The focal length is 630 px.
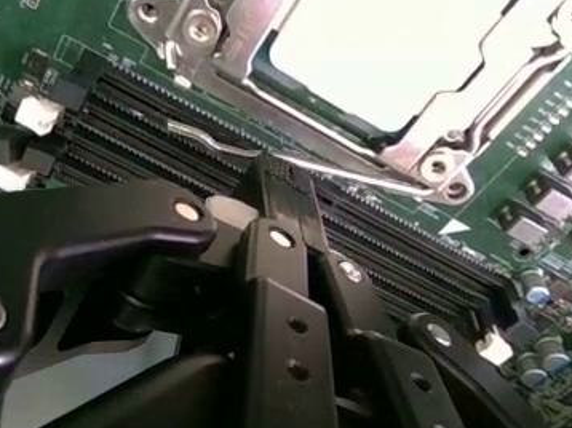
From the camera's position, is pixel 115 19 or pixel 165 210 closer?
pixel 165 210

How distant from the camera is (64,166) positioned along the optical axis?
0.166 meters

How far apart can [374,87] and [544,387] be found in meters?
0.136

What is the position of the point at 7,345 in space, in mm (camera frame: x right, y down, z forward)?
(-31, 15, 68)

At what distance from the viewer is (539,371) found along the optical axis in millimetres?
211

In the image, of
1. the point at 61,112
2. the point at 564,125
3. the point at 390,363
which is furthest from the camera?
the point at 564,125

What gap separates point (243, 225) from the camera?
0.414 feet

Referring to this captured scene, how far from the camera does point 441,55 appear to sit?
149mm

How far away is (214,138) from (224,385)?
0.307 feet

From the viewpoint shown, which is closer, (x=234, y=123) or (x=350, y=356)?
(x=350, y=356)

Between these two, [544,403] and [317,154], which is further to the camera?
[544,403]

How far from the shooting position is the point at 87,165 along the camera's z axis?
0.167 m

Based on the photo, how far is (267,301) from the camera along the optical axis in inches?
3.77

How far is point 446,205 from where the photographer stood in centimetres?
18.2

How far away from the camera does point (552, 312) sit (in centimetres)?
20.6

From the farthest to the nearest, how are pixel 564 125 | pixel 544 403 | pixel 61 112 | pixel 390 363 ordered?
pixel 544 403, pixel 564 125, pixel 61 112, pixel 390 363

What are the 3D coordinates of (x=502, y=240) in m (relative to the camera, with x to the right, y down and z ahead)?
(0.062, 0.008, 0.190)

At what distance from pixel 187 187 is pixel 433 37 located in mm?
73

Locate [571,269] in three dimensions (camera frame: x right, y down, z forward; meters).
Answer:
(0.084, 0.017, 0.197)

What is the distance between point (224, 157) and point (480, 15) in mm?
70

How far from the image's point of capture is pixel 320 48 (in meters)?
0.146

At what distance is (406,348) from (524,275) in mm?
105

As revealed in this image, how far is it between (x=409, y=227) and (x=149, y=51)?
3.44 inches
